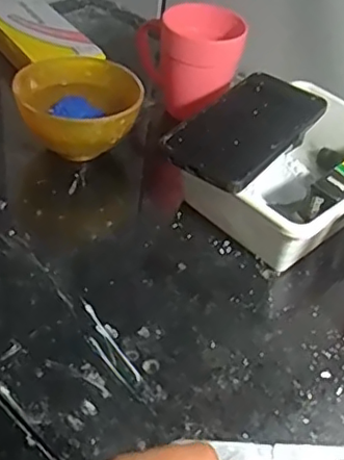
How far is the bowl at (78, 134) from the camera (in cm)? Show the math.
Edge pixels: (13, 95), (144, 95)
True size ≈ 12.1 cm
Size in pixels = 144 - 13 = 131 px
Focal length ≈ 630 px
Depth = focal length * true size / size in pixels = 630 * 12.1 / 131 = 58.2 cm
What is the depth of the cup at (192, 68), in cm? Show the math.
Edge pixels: (149, 77), (247, 24)
True size ≈ 10.9 cm
Size in pixels = sqrt((247 - 149)^2 + (77 - 24)^2) = 111 px
Depth = focal length * true size / size in pixels = 630 * 10.9 / 111 = 61.9 cm
